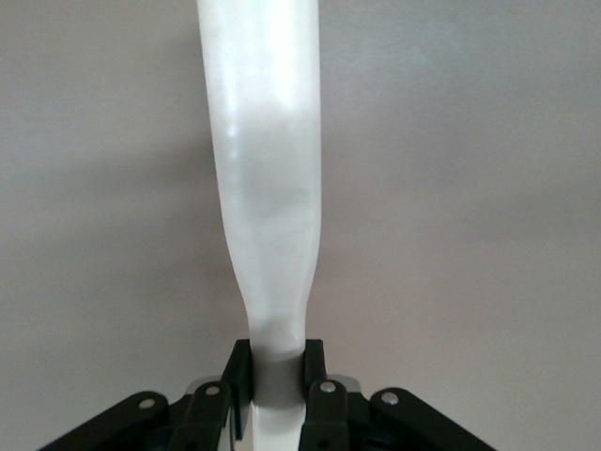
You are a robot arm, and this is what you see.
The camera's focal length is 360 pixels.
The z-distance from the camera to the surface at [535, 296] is 32.2 centimeters.
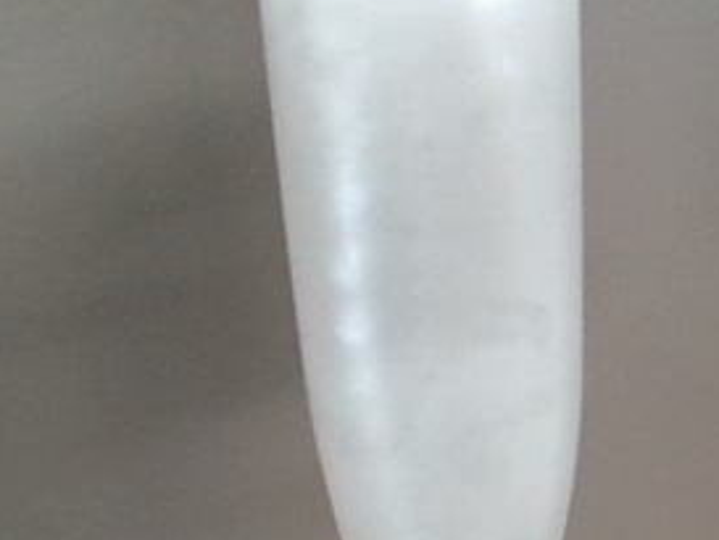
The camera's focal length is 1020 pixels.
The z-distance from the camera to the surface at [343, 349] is 14.6 centimeters.
